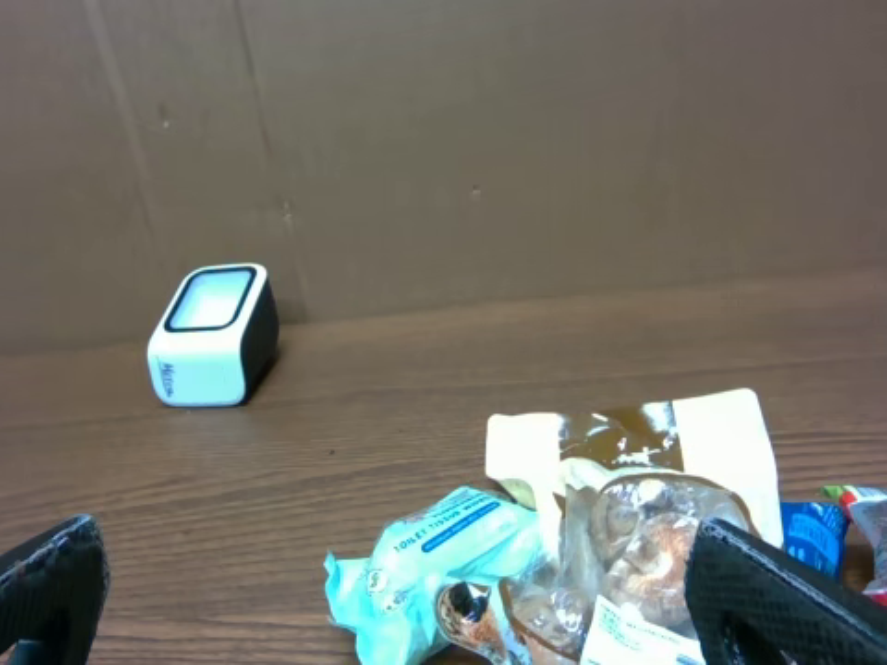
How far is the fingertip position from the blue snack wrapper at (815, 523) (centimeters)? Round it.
26cm from the fingertips.
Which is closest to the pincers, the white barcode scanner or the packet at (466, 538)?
My pick is the packet.
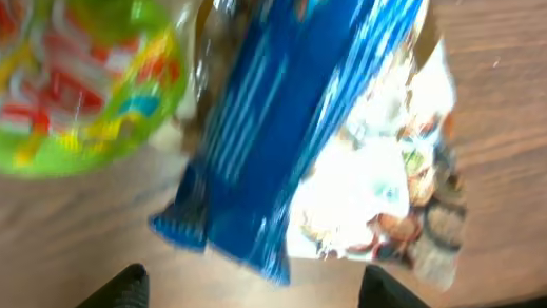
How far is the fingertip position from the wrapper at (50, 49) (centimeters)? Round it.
8cm from the fingertips.
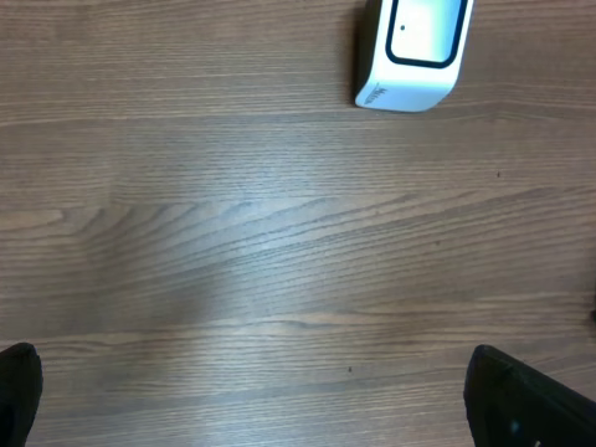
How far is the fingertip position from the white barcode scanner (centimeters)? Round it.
39cm from the fingertips.
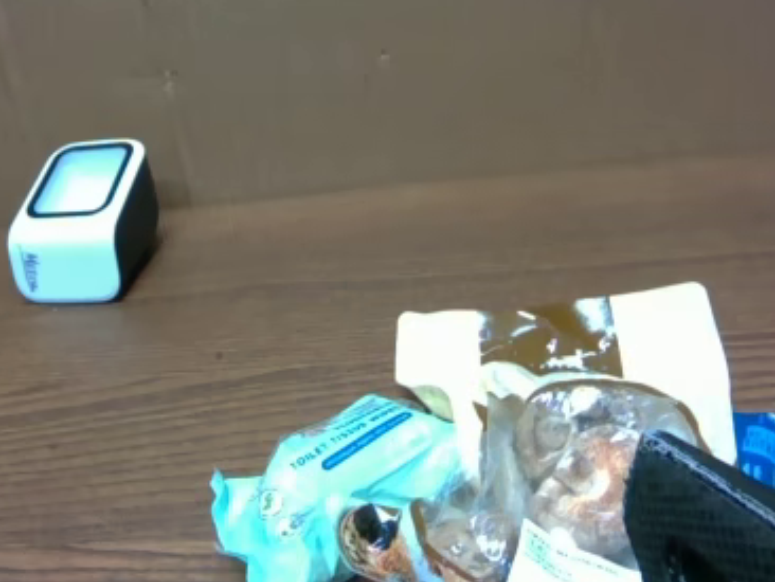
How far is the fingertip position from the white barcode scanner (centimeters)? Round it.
43cm from the fingertips.
